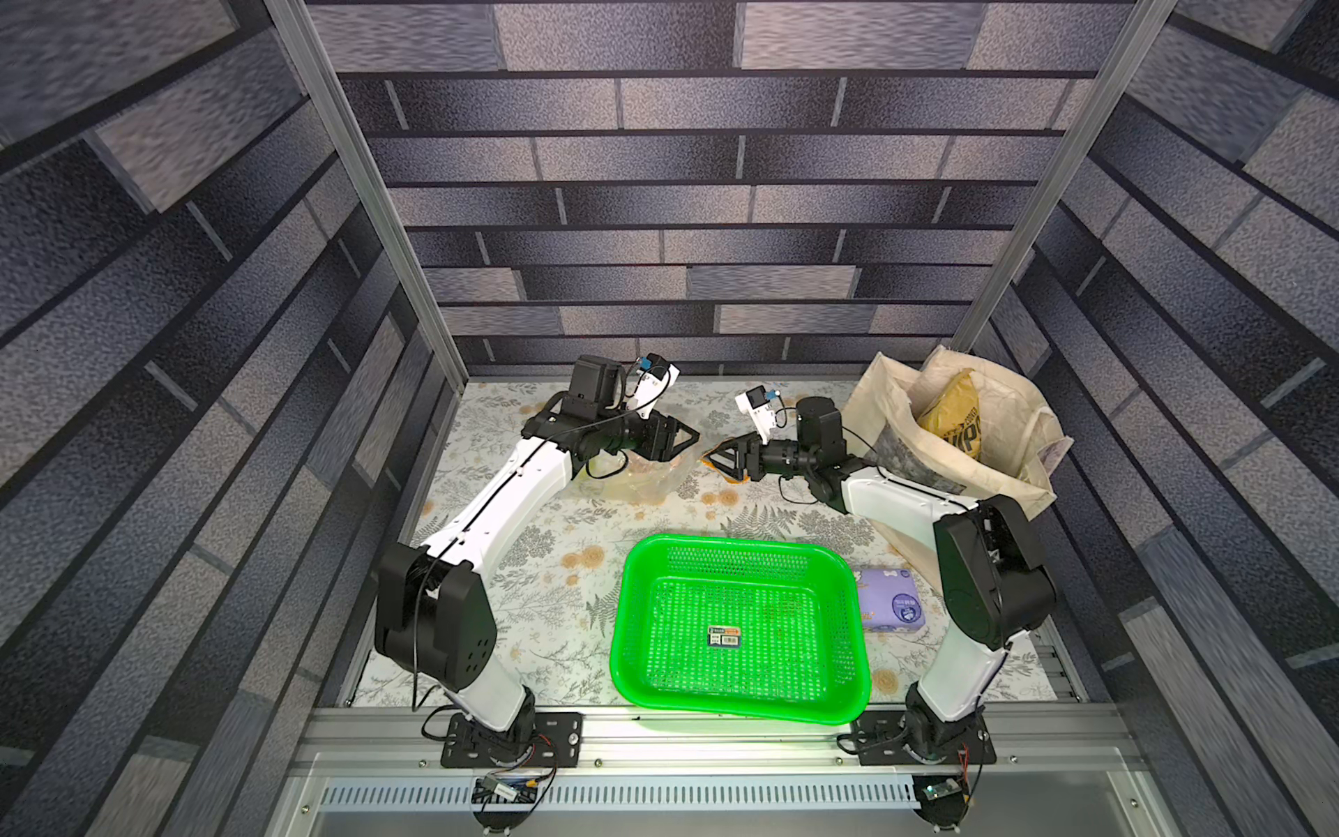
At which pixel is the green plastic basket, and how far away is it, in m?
(770, 626), 0.862 m
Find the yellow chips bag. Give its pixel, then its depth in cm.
(955, 414), 84.0 cm
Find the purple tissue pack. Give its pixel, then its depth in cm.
(891, 598), 83.1 cm
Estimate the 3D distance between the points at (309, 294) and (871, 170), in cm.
94.5
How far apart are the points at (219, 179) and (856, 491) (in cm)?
87.7
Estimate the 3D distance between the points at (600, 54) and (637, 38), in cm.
6.0
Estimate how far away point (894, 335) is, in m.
1.19
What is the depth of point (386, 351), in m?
0.97
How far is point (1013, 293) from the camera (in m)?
1.02
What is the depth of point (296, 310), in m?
0.73
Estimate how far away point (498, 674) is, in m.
0.59
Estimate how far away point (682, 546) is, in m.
0.86
